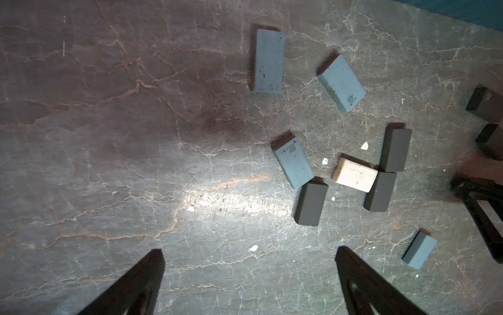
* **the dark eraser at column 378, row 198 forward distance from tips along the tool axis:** 9.5 centimeters
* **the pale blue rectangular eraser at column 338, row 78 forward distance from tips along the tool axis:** 11.1 centimeters
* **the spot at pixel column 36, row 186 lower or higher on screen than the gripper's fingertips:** higher
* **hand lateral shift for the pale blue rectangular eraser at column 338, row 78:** right: 8.0 centimeters
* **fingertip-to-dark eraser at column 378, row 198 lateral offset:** right: 14.5 centimeters
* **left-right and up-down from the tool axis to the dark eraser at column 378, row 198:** right: 14.5 centimeters, down: 4.1 centimeters
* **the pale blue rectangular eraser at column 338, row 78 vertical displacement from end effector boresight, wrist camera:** up: 7.5 centimeters
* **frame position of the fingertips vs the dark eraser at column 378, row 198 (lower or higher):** lower
